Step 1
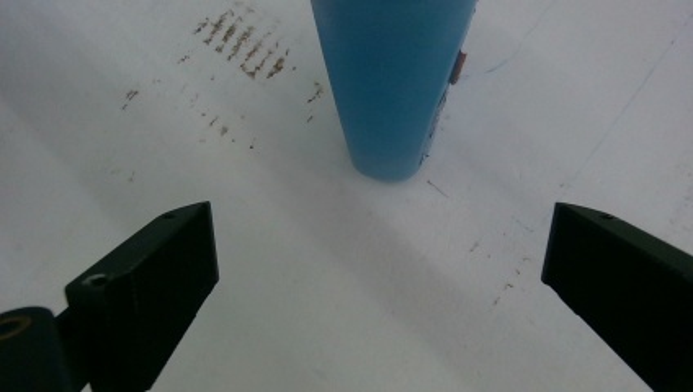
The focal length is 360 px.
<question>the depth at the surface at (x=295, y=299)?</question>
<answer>Depth: 21 cm.</answer>
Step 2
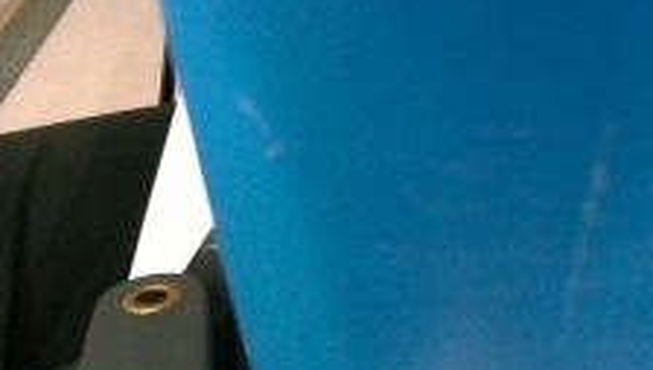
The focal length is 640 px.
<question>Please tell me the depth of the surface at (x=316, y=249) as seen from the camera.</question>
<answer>I'd say 5 cm.</answer>
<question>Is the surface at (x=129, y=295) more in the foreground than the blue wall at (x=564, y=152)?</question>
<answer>no</answer>
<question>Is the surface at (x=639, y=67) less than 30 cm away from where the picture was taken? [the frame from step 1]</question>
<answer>yes</answer>
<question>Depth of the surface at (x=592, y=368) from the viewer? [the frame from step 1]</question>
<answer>About 19 cm from the camera.</answer>
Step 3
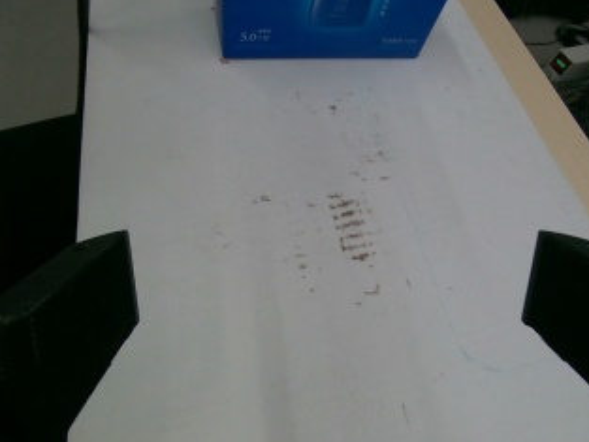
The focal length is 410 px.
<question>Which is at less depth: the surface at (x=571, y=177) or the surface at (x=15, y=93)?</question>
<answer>The surface at (x=571, y=177) is the nearer one.</answer>
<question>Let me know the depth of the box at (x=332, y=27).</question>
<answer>The depth is 45 cm.</answer>
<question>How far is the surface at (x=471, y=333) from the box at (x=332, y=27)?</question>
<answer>That's roughly 35 cm.</answer>
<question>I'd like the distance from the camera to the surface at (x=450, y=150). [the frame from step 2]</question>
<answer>Depth: 4 cm.</answer>
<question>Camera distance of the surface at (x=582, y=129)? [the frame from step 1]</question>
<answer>Depth: 21 cm.</answer>
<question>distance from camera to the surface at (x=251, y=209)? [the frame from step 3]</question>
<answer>About 38 cm.</answer>
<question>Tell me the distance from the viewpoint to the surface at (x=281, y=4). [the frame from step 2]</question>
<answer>4 cm, roughly.</answer>
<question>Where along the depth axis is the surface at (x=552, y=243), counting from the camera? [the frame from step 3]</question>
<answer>I'd say 9 cm.</answer>
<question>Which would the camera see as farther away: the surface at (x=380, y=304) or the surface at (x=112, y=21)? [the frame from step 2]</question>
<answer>It's the surface at (x=112, y=21).</answer>
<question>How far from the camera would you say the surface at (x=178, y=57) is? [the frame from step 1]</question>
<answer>That's 25 cm.</answer>
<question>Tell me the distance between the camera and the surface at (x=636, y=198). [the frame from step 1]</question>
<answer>That's 20 cm.</answer>
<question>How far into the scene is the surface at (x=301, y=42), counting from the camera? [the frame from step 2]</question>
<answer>Approximately 4 cm.</answer>
